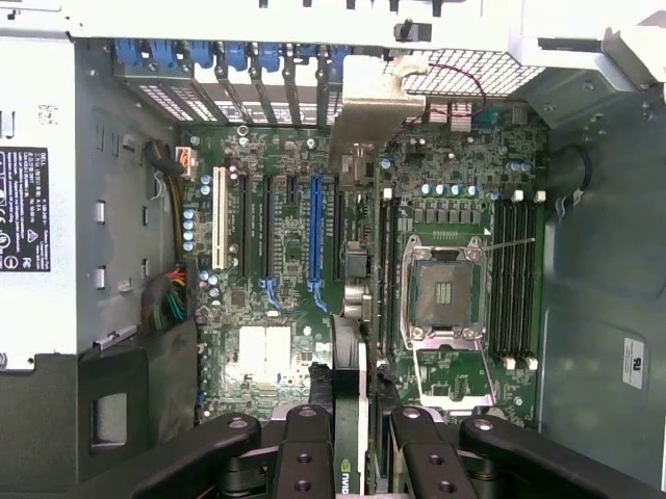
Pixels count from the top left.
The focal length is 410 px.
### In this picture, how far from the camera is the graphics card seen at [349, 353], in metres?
Around 0.141m

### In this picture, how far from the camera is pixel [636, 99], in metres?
Around 0.239m

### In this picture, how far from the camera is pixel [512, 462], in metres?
Around 0.090m

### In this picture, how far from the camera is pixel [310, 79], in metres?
Around 0.253m

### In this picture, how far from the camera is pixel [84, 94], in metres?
Around 0.217m

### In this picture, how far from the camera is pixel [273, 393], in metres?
Around 0.364m

